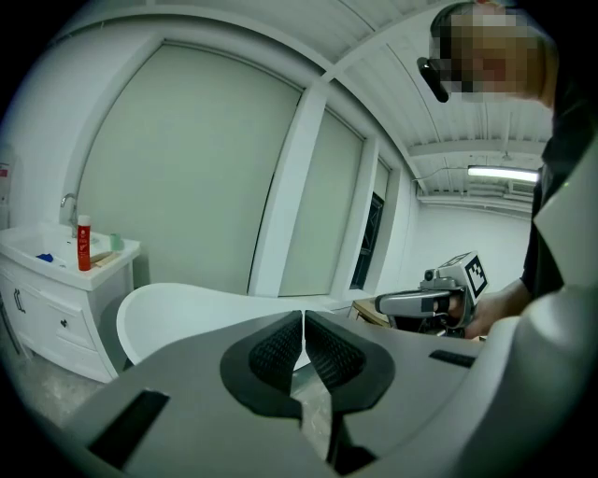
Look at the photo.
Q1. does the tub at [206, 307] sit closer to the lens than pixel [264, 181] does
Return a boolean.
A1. True

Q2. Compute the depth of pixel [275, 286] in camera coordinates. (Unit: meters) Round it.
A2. Estimated at 1.09 m.

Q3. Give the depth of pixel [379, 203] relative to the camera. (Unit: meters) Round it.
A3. Approximately 2.01 m.

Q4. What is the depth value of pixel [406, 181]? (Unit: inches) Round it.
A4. About 79 in from the camera.

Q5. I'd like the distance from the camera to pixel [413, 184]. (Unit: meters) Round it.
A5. Depth: 2.19 m.

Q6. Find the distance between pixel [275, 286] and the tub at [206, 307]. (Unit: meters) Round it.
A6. 0.54 m

